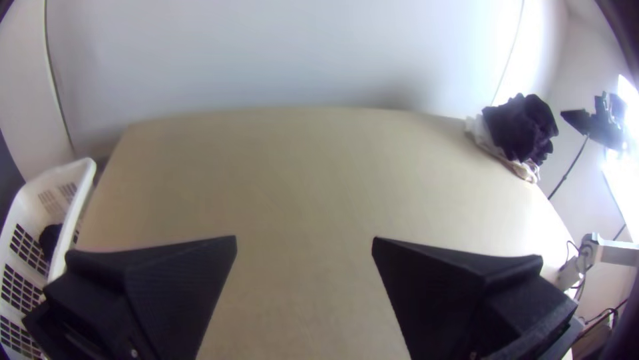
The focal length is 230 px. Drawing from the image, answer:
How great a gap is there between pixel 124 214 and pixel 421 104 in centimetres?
96.2

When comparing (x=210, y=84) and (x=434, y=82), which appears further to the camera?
(x=434, y=82)

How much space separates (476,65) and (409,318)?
1089mm

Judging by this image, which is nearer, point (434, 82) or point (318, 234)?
point (318, 234)

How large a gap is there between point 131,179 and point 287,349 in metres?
0.360

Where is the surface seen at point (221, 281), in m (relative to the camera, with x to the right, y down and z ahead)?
(-0.035, 0.042, 0.088)

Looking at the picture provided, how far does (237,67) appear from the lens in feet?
1.750

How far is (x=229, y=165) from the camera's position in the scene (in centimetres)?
37.1

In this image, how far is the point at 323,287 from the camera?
24.5 cm

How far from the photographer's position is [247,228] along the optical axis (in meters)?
0.290

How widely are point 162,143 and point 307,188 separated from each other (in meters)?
0.307

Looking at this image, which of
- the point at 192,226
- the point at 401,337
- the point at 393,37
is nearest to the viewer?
the point at 401,337

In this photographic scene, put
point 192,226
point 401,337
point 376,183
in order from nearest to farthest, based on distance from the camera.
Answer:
point 401,337, point 192,226, point 376,183

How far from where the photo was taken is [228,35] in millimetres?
464

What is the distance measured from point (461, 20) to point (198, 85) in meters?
0.934

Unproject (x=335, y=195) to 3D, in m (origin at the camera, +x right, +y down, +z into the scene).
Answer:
(0.050, 0.016, 0.353)

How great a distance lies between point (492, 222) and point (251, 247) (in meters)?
0.456

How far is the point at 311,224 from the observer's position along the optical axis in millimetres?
307

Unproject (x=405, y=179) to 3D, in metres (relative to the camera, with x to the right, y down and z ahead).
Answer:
(0.191, -0.010, 0.402)

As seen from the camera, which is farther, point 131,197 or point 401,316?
point 131,197

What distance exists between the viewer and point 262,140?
43.5 cm

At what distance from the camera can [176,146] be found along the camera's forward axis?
39.5cm

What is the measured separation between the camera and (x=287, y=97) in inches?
25.10
